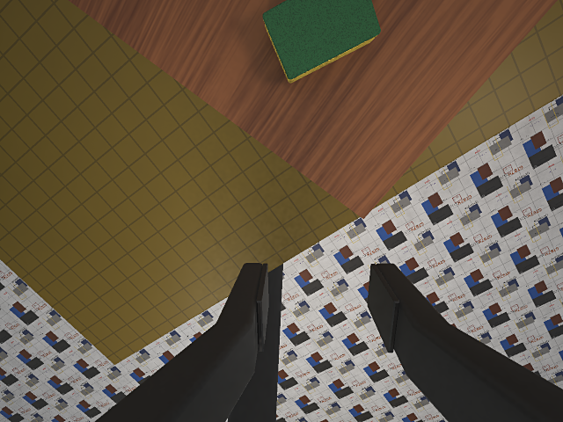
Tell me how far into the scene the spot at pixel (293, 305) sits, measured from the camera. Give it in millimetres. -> 1215 mm.
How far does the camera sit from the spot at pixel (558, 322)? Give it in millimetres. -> 1202 mm.
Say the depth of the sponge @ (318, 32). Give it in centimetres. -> 25.1 cm.
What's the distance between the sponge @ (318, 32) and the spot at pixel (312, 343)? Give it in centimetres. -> 128.1 cm.
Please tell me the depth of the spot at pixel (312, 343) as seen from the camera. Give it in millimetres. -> 1274 mm.
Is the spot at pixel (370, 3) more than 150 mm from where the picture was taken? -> Yes.
